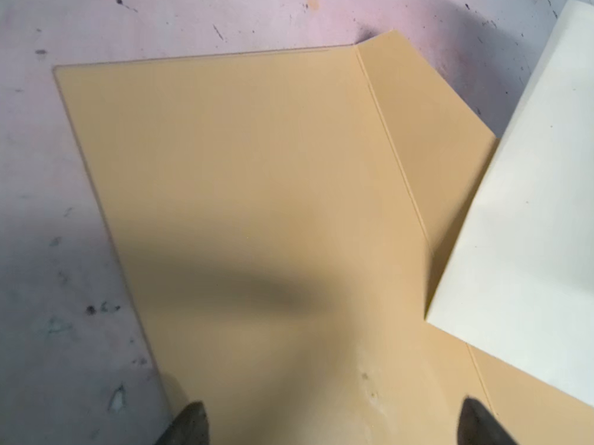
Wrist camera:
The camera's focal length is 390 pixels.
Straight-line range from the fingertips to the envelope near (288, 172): 0.070 m.
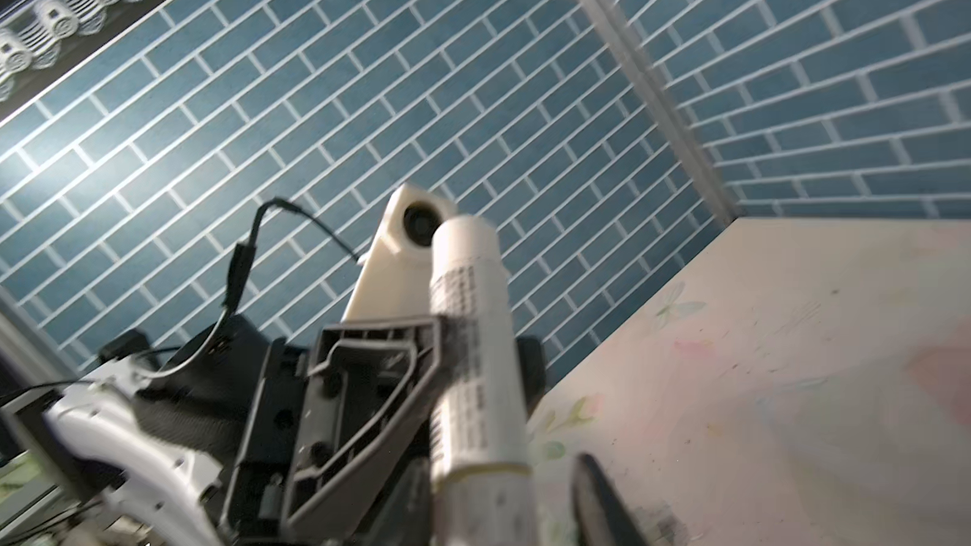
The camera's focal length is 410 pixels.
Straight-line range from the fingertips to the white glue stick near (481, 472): 0.003 m.
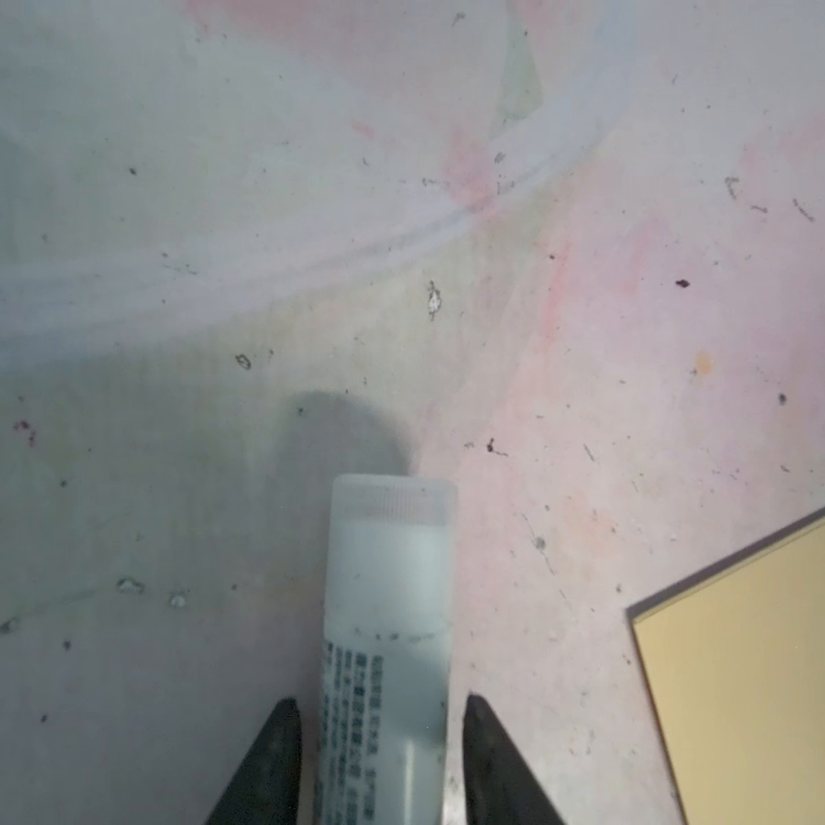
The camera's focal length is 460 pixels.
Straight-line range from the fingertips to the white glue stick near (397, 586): 0.031 m.
